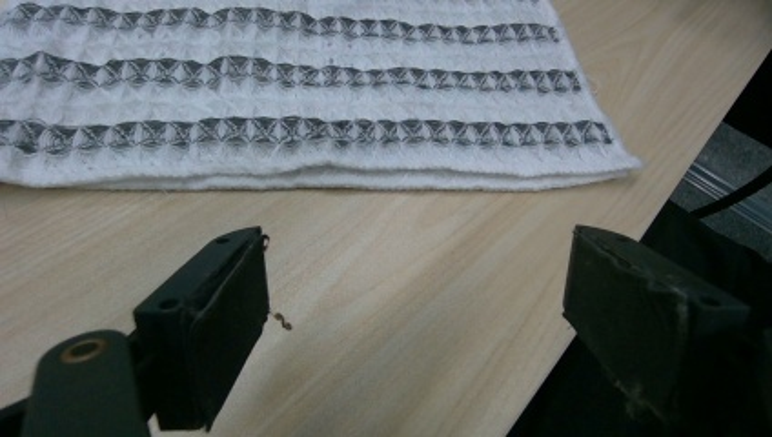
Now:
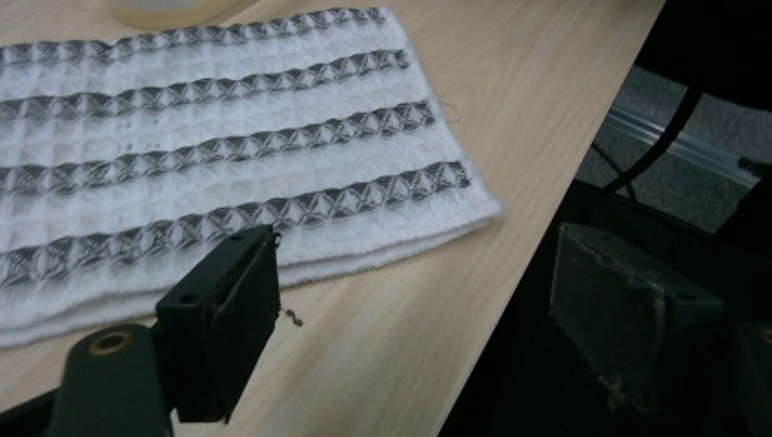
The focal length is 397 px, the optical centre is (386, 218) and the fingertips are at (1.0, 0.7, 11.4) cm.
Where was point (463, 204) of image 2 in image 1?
[607, 156]
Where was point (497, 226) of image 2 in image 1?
[631, 181]
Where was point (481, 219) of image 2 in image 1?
[624, 169]
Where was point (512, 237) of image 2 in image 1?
[644, 192]
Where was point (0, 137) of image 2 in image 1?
[236, 35]
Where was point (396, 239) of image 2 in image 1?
[555, 170]
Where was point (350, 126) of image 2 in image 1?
[511, 79]
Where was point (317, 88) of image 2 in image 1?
[481, 45]
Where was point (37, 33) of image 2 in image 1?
out of view
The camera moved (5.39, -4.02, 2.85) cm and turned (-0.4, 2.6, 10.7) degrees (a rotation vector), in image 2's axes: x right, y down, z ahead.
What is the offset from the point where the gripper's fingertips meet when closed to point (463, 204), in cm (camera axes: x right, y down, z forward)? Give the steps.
Match in image 1: (607, 156)
Lens distortion: small
Without the rotation = (607, 156) rotated by (0.4, -2.6, -10.7) degrees = (569, 117)
Disparity in x = 569 - 463 = 106 px
Pixels from centre = 569 - 386 = 183 px
Depth = (focal length * move right - pixels from centre * move ahead) / disparity = (397 * 5.39 - 183 * 2.85) / 106 = (2139.83 - 521.55) / 106 = 1618.28 / 106 = 15.3 cm
Right of the camera = (x - centre x) * depth / focal length = (463 - 386) * 15.3 / 397 = 3.0 cm
Down from the camera = (y - centre y) * depth / focal length = (204 - 218) * 15.3 / 397 = -0.5 cm
Offset = (right, down, depth) - fingertips = (3.0, -0.5, 15.3) - (1.0, 0.7, 11.4) = (2.0, -1.2, 3.9) cm
Between the fingers? no
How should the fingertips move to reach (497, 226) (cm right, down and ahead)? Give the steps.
Match in image 1: (631, 181)
Lens distortion: small
Without the rotation = (631, 181) rotated by (0.4, -2.6, -10.7) degrees = (596, 137)
Disparity in x = 596 - 497 = 99 px
Pixels from centre = 596 - 386 = 210 px
Depth = (focal length * move right - pixels from centre * move ahead) / disparity = (397 * 5.39 - 210 * 2.85) / 99 = (2139.83 - 598.5) / 99 = 1541.33 / 99 = 15.6 cm
Right of the camera = (x - centre x) * depth / focal length = (497 - 386) * 15.6 / 397 = 4.4 cm
Down from the camera = (y - centre y) * depth / focal length = (226 - 218) * 15.6 / 397 = 0.3 cm
Offset = (right, down, depth) - fingertips = (4.4, 0.3, 15.6) - (1.0, 0.7, 11.4) = (3.4, -0.4, 4.2) cm
Between the fingers? no
